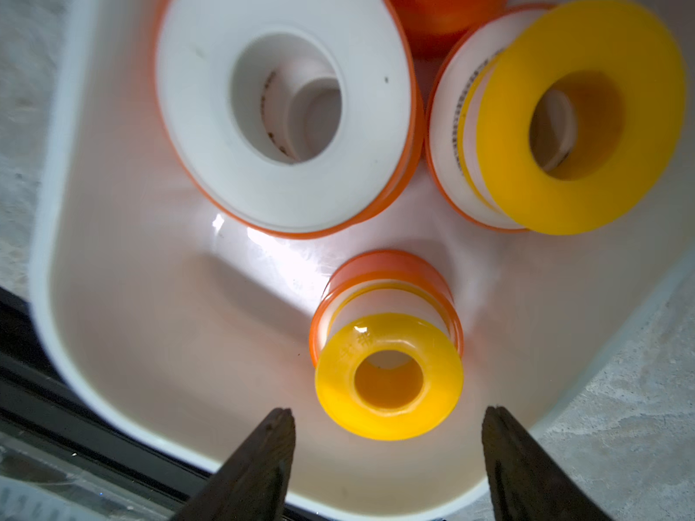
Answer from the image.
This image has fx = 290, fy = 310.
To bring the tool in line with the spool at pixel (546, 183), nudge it right.
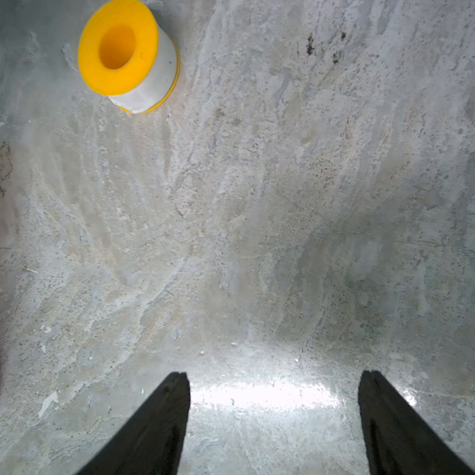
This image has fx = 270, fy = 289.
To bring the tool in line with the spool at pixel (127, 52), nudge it left.
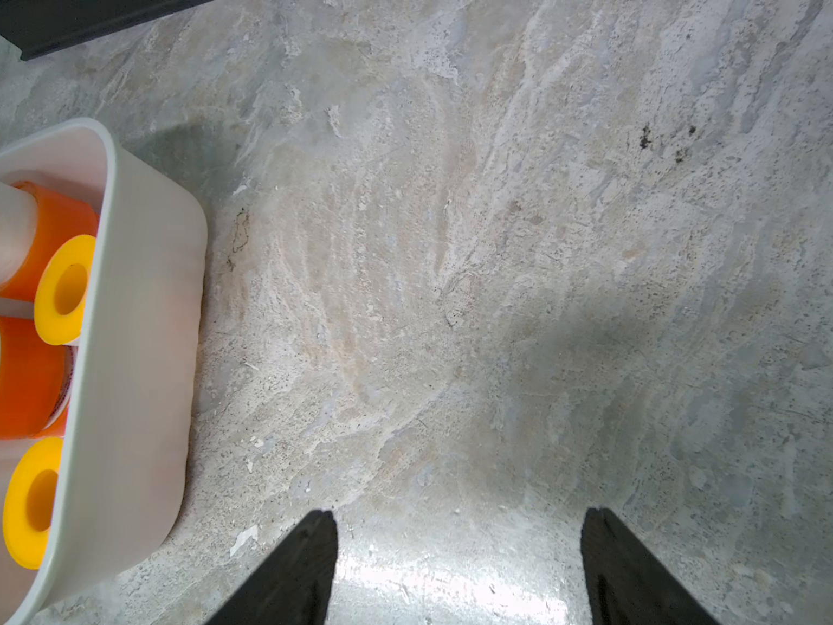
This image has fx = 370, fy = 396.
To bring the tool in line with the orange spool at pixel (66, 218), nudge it left.
